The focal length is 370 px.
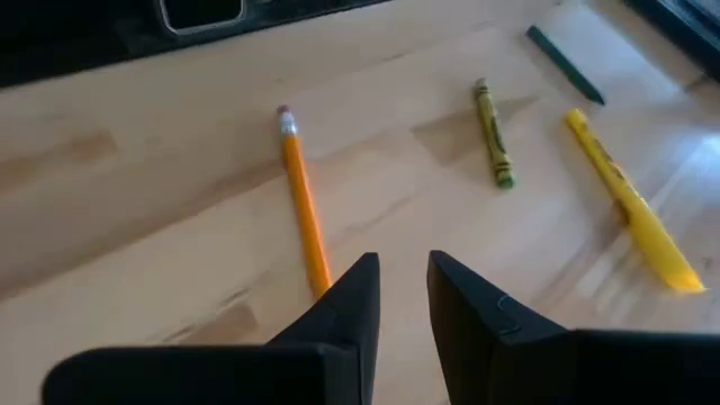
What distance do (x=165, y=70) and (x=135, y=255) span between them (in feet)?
0.326

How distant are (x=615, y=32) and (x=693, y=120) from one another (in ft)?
0.371

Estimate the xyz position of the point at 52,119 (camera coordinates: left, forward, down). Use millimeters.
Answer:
(137, 158, -37)

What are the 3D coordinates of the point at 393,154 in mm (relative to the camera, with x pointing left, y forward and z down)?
(-15, 204, -27)

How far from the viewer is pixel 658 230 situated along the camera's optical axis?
225 mm

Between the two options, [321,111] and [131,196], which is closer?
[131,196]

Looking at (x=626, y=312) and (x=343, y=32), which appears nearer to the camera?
(x=626, y=312)

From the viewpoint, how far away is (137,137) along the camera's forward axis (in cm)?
16.5

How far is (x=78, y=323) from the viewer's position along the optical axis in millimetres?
127

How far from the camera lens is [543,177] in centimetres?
23.3

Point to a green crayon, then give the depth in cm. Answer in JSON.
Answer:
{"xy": [493, 133], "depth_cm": 23.1}

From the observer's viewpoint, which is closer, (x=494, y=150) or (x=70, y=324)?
(x=70, y=324)

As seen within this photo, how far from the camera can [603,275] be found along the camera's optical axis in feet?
0.688

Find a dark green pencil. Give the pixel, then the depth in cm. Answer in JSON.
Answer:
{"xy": [567, 65], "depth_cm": 29.7}

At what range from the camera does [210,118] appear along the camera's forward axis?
18.0 cm

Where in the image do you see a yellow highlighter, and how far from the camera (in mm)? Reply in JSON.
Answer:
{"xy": [630, 210], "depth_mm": 233}

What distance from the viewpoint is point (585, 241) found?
0.218 m

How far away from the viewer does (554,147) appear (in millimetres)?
249

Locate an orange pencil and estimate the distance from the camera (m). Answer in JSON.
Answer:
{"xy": [300, 192], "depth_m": 0.173}

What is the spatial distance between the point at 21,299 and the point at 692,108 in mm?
485
